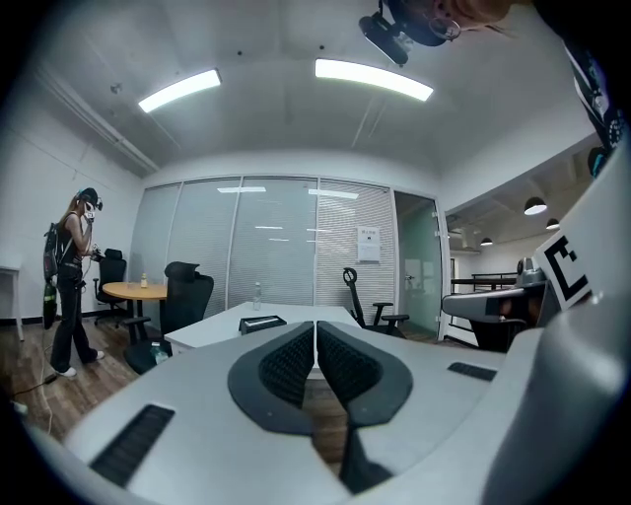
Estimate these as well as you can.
The distance between the camera and the spot at [434, 193] comes out to 2.1 m.
In camera coordinates, the spot at [329, 137] has a depth of 2.1 m.
Measured from the camera, the spot at [433, 304] is 1.9 m away.
The distance from the spot at [360, 185] to the spot at [379, 215] is 0.5 m.
